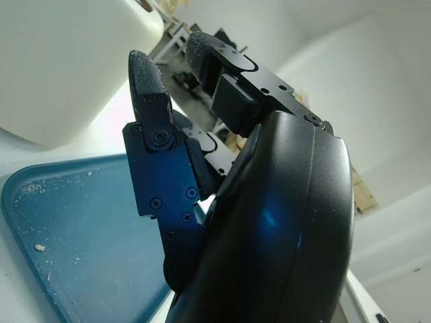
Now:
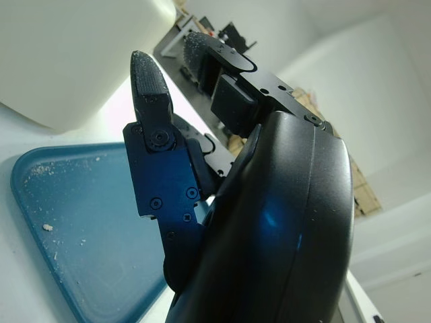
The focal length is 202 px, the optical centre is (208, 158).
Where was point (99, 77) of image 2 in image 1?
[88, 92]
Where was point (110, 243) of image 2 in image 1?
[104, 259]
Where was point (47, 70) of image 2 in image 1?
[35, 88]
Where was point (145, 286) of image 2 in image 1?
[142, 302]
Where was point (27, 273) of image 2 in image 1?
[21, 296]
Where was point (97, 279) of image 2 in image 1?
[93, 298]
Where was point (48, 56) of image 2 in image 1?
[35, 74]
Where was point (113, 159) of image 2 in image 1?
[105, 172]
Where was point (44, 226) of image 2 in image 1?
[36, 246]
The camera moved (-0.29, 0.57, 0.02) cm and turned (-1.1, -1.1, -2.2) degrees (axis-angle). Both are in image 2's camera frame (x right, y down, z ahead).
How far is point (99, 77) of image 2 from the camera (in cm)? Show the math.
In image 1: (88, 92)
Lens distortion: small
Without the rotation = (88, 92) rotated by (1.1, 1.1, 2.2) degrees = (95, 84)
Shift in y = 84 - 77 = 7 px, too small to triangulate
Depth ≈ 15.4 cm
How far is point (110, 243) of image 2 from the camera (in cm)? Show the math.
In image 1: (104, 259)
Lens distortion: small
Without the rotation = (104, 259) rotated by (1.1, 1.1, 2.2) degrees = (106, 249)
Shift in y = 249 - 243 = 6 px, too small to triangulate
Depth ≈ 16.0 cm
